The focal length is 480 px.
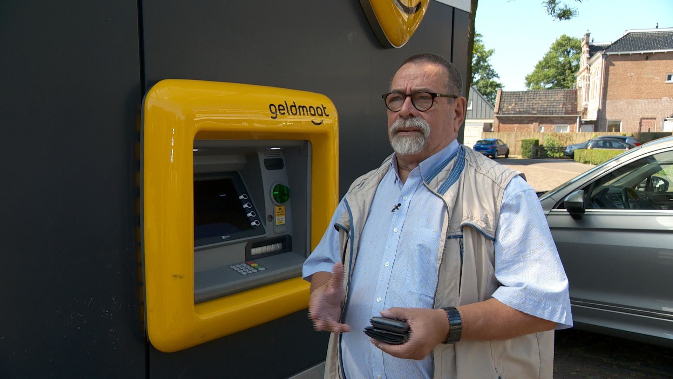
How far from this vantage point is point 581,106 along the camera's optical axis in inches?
1667

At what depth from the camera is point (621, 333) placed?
11.4 ft

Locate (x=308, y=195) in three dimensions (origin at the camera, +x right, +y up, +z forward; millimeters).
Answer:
(-139, -29, 2400)

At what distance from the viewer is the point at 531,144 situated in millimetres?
27922

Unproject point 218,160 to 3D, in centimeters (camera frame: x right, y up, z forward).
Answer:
(-54, 13, 218)

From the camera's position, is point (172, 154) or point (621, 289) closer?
point (172, 154)

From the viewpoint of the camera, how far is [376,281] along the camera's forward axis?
151cm

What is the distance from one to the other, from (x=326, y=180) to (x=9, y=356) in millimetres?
1418

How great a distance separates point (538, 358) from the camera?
141 cm

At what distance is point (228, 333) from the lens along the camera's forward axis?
2025mm

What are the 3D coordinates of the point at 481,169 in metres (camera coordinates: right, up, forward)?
(0.45, 0.06, 1.51)

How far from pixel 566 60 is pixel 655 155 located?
57.6 metres

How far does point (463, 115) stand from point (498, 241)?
0.55 metres

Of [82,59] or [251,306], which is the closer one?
[82,59]

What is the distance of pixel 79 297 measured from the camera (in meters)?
1.67

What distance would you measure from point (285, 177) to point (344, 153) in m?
0.38

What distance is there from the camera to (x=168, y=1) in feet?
5.97

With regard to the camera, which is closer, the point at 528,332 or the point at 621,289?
the point at 528,332

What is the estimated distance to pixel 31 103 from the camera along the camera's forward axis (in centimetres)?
151

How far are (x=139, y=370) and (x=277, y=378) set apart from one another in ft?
2.53

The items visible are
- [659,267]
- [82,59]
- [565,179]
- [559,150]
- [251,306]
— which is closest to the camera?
[82,59]

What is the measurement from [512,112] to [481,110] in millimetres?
6084

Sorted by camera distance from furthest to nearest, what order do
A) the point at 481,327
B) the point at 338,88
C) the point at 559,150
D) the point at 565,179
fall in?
the point at 559,150, the point at 565,179, the point at 338,88, the point at 481,327
